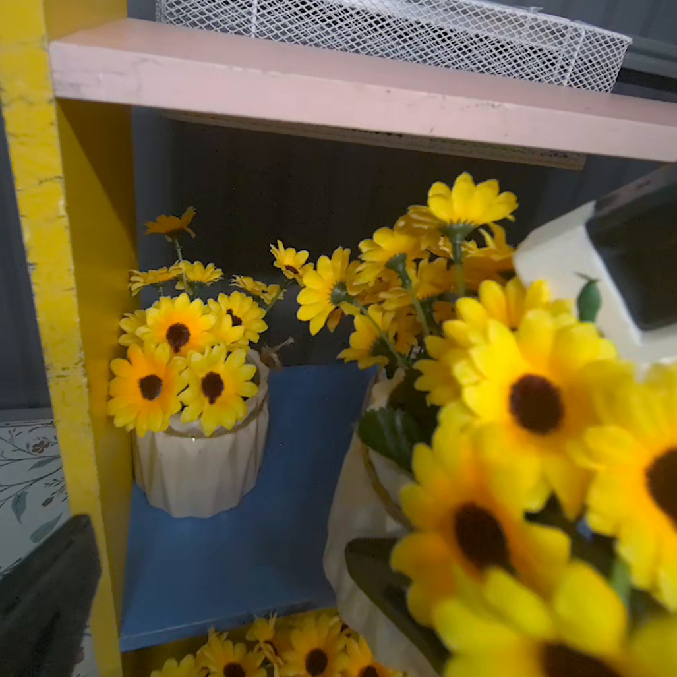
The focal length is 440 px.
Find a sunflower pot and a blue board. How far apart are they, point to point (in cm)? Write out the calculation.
Sunflower pot: at (196, 472), depth ≈ 27.0 cm
Blue board: at (213, 571), depth ≈ 26.5 cm
Difference in the image plane ≈ 5.5 cm
Depth difference = 27.0 − 26.5 = 0.5 cm
Distance = √(difference in the image plane² + depth difference²) = √(5.5² + 0.5²) = 5.5 cm
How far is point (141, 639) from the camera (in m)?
0.23
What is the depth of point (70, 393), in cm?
15.4
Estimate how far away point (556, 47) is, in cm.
37.2
